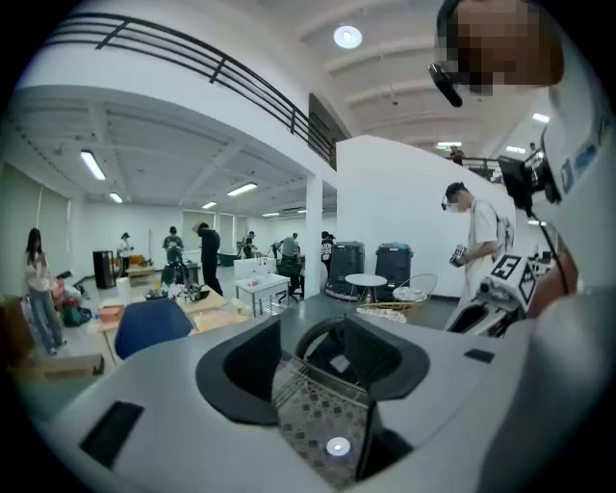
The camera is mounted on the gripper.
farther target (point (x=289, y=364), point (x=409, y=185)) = Point (x=409, y=185)
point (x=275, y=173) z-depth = 3.08m
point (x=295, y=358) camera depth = 0.50m
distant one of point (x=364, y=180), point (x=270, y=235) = Point (x=270, y=235)
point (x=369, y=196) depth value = 2.96m
